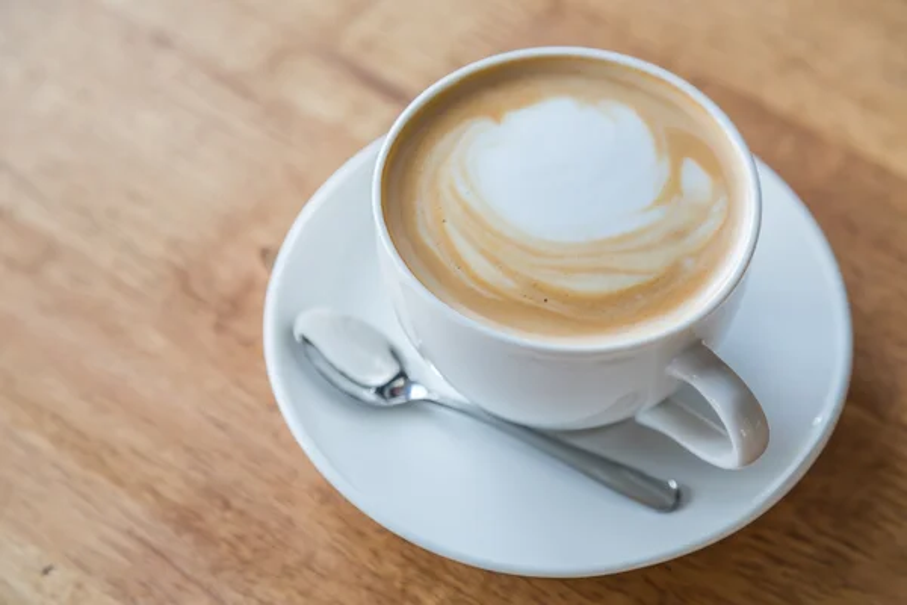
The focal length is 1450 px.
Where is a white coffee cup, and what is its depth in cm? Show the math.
Location: (602, 362)
Endpoints: (375, 217), (765, 422)
Apparent size = sqrt((765 - 375)**2 + (422 - 217)**2) = 441 px
Actual size ~ 10.7 cm
Distance = focal length * actual size / apparent size = 1450 * 10.7 / 441 = 35.2 cm
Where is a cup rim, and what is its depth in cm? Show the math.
Location: (593, 341)
Endpoints: (372, 177), (756, 232)
Apparent size = sqrt((756 - 372)**2 + (232 - 177)**2) = 388 px
Actual size ~ 9.4 cm
Distance = focal length * actual size / apparent size = 1450 * 9.4 / 388 = 35.1 cm
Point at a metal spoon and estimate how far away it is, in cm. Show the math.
Location: (393, 387)
Endpoints: (294, 330), (677, 505)
Apparent size = sqrt((677 - 294)**2 + (505 - 330)**2) = 421 px
Actual size ~ 11.5 cm
Distance = focal length * actual size / apparent size = 1450 * 11.5 / 421 = 39.6 cm
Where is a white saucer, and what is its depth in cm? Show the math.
Location: (519, 483)
Endpoints: (278, 401), (836, 415)
Apparent size = sqrt((836 - 278)**2 + (415 - 401)**2) = 558 px
Actual size ~ 14.7 cm
Distance = focal length * actual size / apparent size = 1450 * 14.7 / 558 = 38.2 cm
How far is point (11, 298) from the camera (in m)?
0.424
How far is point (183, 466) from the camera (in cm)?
39.5
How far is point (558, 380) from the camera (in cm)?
35.0
